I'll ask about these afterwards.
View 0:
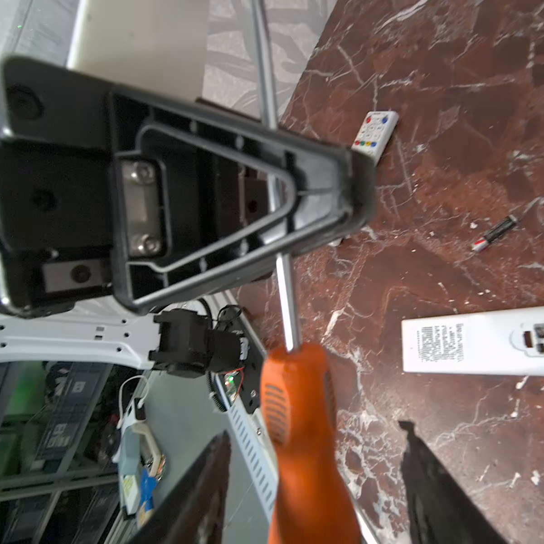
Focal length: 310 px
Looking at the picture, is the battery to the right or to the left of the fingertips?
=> right
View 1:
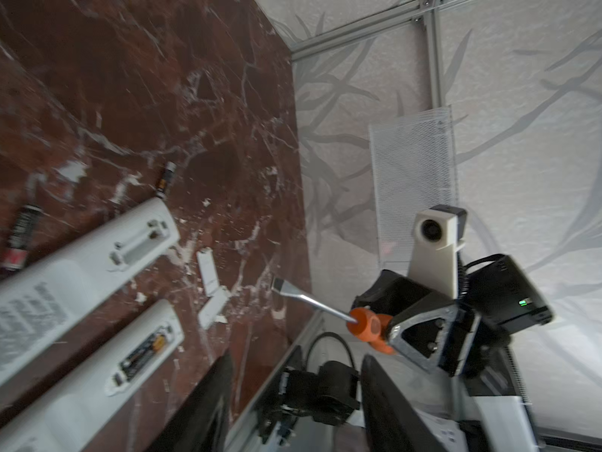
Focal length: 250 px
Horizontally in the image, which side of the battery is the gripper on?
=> right
